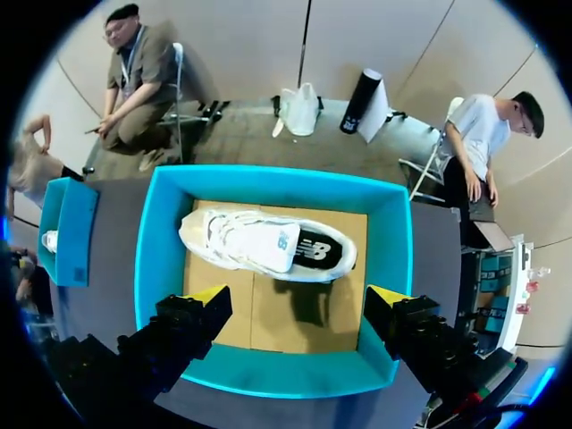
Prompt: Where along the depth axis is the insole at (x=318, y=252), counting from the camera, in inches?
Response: 11.7 in.

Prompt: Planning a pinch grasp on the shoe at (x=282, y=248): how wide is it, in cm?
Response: 7.6 cm.

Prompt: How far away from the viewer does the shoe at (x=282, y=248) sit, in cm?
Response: 23.4 cm.

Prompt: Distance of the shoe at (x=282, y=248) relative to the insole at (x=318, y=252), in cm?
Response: 8.4 cm.

